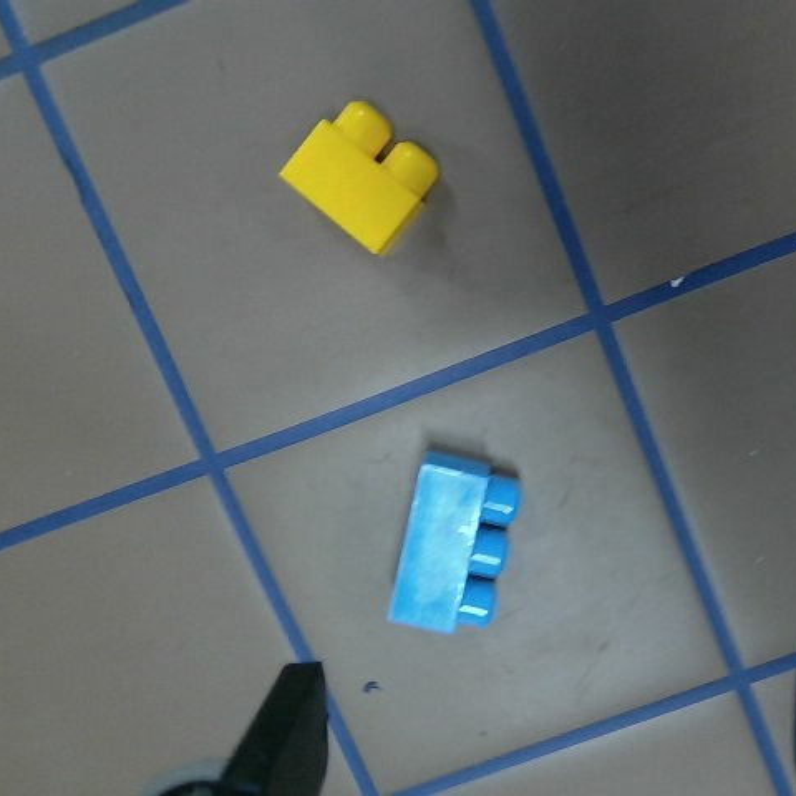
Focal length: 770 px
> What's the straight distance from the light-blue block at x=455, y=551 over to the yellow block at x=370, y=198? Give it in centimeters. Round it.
19 cm
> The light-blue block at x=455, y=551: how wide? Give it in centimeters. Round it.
6 cm
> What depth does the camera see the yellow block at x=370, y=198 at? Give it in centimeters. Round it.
39 cm
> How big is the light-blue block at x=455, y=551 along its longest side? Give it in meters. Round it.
0.10 m
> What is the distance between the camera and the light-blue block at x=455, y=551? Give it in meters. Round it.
0.42 m
